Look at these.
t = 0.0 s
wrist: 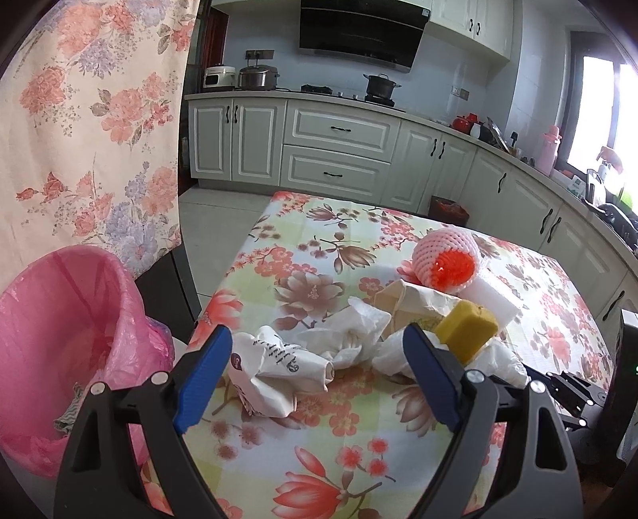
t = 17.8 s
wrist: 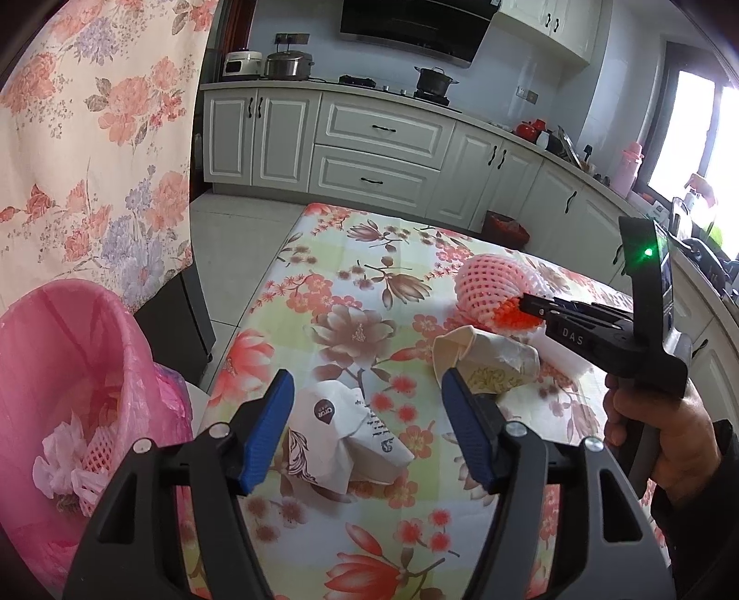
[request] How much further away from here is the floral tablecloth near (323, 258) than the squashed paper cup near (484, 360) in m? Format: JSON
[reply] {"estimate_m": 0.12}
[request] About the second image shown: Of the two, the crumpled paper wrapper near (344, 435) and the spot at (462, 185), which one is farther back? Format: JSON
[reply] {"estimate": "spot at (462, 185)"}
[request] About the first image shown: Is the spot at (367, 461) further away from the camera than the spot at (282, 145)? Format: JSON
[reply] {"estimate": false}
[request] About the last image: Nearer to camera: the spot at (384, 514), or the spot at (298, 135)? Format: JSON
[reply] {"estimate": "spot at (384, 514)"}
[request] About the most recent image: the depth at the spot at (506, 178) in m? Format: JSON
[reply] {"estimate_m": 1.44}
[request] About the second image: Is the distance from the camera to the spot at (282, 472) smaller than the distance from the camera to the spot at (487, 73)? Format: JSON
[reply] {"estimate": true}
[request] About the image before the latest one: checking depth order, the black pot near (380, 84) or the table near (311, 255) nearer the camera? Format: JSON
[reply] {"estimate": "table"}
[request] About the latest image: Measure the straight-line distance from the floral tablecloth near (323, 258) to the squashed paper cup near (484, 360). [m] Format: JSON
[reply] {"estimate_m": 0.22}
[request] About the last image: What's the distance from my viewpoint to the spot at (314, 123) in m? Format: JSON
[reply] {"estimate_m": 1.34}
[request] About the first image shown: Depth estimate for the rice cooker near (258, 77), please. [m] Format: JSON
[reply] {"estimate_m": 1.33}
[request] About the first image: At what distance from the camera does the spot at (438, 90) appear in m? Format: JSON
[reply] {"estimate_m": 1.51}
